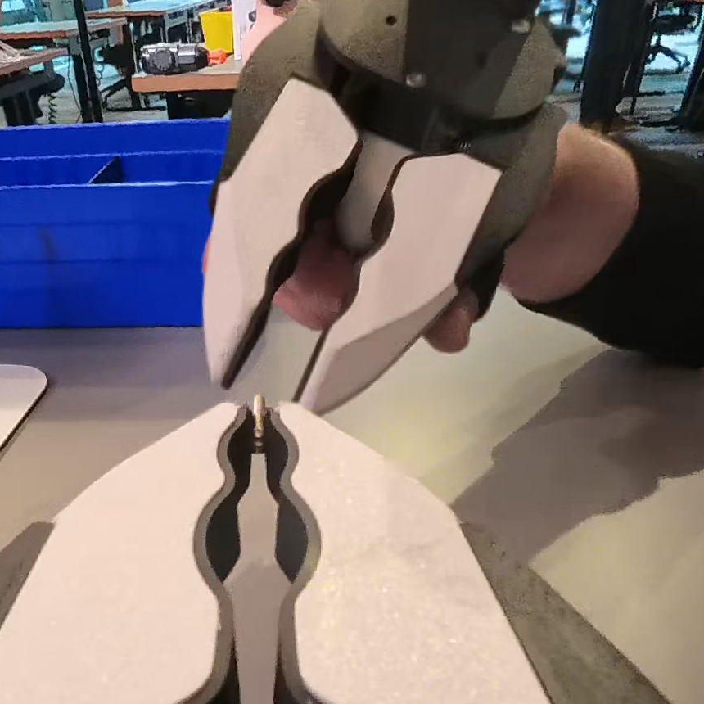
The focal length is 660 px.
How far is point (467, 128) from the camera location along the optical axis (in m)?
0.213

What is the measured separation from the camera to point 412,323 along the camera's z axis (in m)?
0.180

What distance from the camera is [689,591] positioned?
27.0 centimetres

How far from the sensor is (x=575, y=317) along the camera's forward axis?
37.7 cm

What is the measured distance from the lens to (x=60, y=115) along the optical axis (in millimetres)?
4590

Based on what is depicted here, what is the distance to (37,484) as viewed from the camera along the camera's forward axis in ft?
1.018

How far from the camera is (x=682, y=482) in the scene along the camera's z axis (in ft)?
1.094

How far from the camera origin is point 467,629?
0.249 ft

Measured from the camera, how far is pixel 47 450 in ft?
1.103
